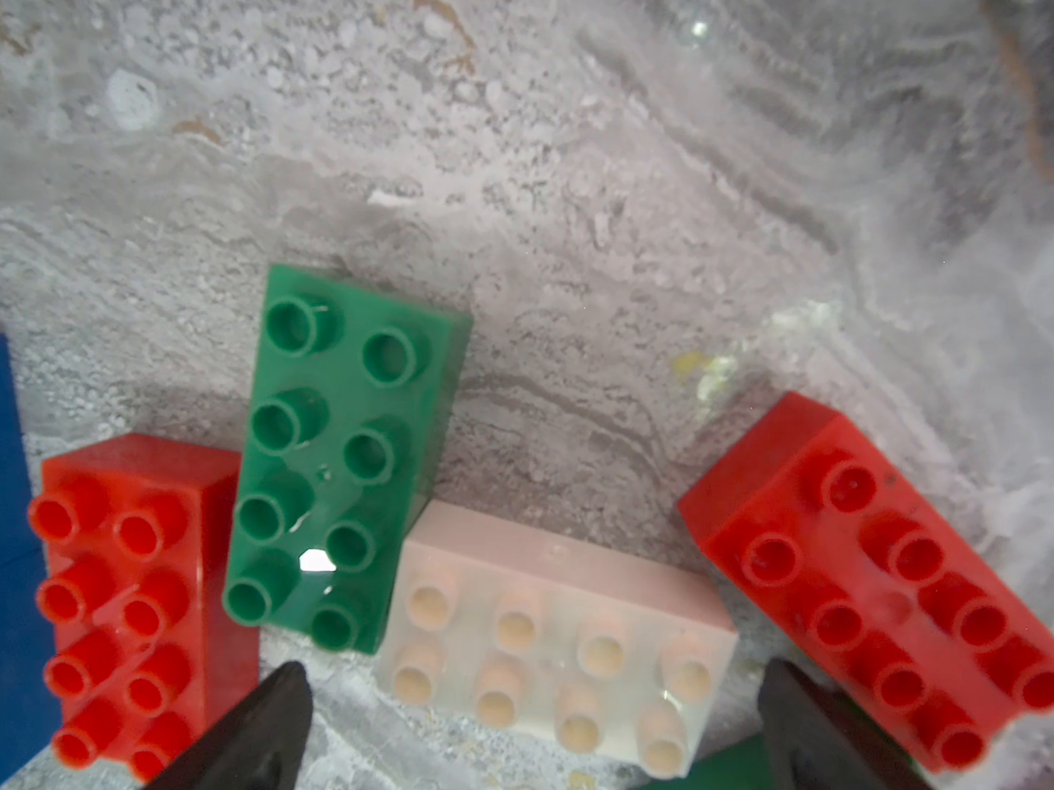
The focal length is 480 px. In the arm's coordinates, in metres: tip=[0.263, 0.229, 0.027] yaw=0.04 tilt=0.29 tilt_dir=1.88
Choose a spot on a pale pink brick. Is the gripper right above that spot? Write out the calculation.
Pale pink brick: pixel (556, 634)
Spot straight below the gripper: (534, 690)
Offset right in the image ~ 0.004 m
Offset up in the image ~ 0.015 m
Image right, in the arm's axes = (cos(yaw), sin(yaw)) = (cos(0.04), sin(0.04)) = (0.999, 0.040)
Image up, in the arm's axes = (-sin(yaw), cos(yaw)) = (-0.040, 0.999)
Move = offset right * image right + offset up * image up = 0.004 * (0.999, 0.040) + 0.015 * (-0.040, 0.999) = (0.003, 0.015) m
Goal = tip + move = (0.263, 0.229) + (0.003, 0.015) = (0.266, 0.244) m
Distance to move = sqrt(0.003**2 + 0.015**2) = 0.015 m
Lined up (within 0.02 m)? 0.015 < 0.02, so yes
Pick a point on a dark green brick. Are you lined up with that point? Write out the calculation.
Dark green brick: pixel (350, 456)
Spot straight below the gripper: (534, 690)
Offset right in the image ~ -0.031 m
Offset up in the image ~ 0.046 m
Image right, in the arm's axes = (cos(yaw), sin(yaw)) = (cos(0.04), sin(0.04)) = (0.999, 0.040)
Image up, in the arm's axes = (-sin(yaw), cos(yaw)) = (-0.040, 0.999)
Move = offset right * image right + offset up * image up = -0.031 * (0.999, 0.040) + 0.046 * (-0.040, 0.999) = (-0.033, 0.045) m
Goal = tip + move = (0.263, 0.229) + (-0.033, 0.045) = (0.230, 0.274) m
Distance to move = sqrt((-0.033)**2 + 0.045**2) = 0.056 m
Lined up (within 0.02 m)? 0.056 >= 0.02, so no
